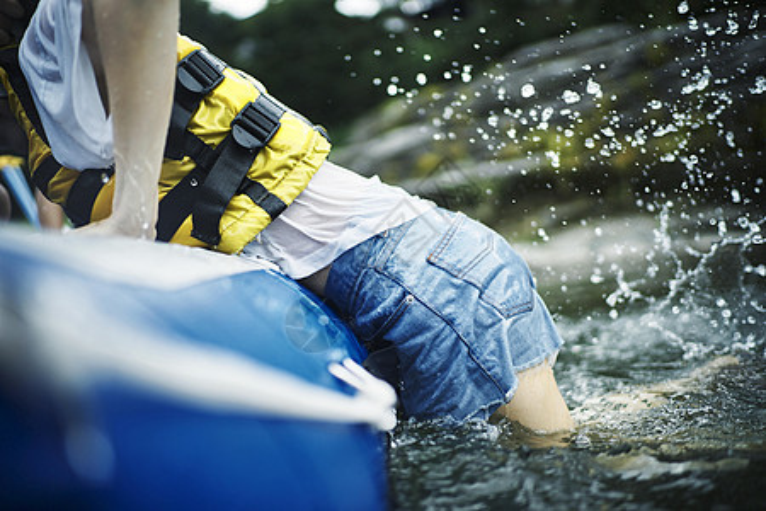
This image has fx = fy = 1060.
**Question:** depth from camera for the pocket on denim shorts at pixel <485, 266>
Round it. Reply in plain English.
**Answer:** Depth: 134 cm.

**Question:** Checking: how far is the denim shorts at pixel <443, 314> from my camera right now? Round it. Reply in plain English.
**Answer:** 130 cm.

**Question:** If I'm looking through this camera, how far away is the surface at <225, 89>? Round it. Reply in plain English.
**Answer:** 127 cm, roughly.

